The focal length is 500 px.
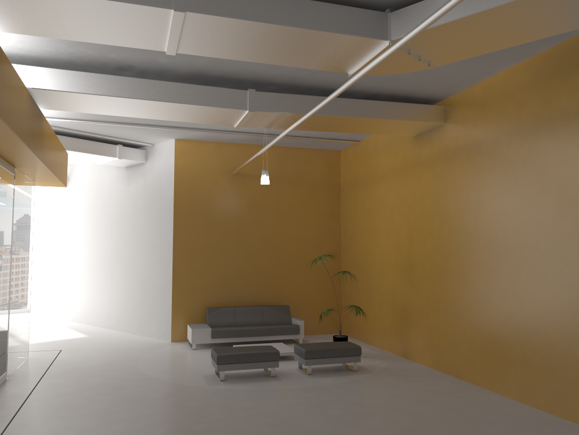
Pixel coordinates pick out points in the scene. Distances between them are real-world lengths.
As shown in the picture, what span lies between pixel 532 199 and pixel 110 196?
10.3 metres

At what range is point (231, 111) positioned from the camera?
7.34m

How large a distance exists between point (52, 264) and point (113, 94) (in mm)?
10319

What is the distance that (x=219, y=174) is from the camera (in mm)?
11526

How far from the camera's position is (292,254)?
11937 mm

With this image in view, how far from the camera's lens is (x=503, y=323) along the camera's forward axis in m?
6.92

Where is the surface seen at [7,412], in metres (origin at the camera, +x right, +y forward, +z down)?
(-3.46, 6.14, 2.38)

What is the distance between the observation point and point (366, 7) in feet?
17.1

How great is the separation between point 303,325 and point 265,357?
305cm

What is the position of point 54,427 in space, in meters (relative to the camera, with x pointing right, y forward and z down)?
(-2.62, 5.59, 2.34)

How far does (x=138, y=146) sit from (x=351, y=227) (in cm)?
548

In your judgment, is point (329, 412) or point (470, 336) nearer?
point (329, 412)

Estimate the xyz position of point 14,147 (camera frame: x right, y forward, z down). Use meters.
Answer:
(-3.51, 6.41, -0.89)

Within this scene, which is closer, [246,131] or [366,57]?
[366,57]

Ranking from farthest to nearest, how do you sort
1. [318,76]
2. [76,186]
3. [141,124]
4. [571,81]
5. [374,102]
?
[76,186]
[141,124]
[374,102]
[318,76]
[571,81]

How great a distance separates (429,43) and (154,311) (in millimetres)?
8678

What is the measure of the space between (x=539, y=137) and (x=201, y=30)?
438cm

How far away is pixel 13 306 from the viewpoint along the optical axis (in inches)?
316

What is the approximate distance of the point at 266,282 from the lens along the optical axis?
11694 millimetres

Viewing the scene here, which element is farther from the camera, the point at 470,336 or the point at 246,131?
the point at 246,131

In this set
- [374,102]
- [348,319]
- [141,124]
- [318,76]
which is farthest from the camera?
[348,319]

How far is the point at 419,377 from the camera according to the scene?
25.9 ft

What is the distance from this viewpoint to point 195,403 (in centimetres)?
651
